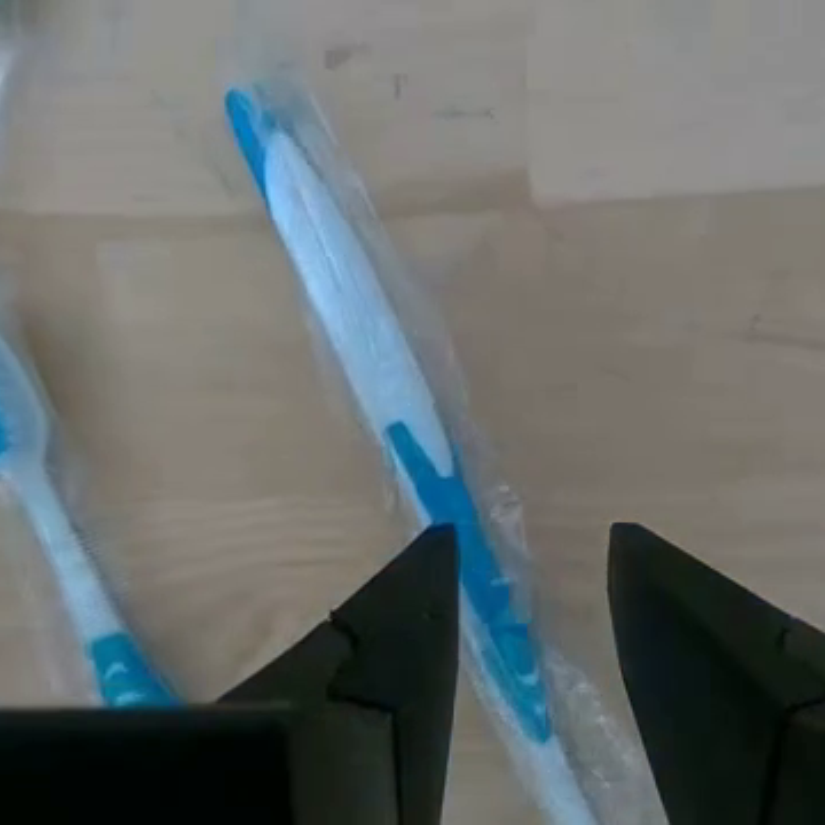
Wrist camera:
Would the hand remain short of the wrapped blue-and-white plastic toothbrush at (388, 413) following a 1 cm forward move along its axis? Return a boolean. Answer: true
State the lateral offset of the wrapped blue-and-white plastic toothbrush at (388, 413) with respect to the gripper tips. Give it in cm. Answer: 2.3 cm to the left
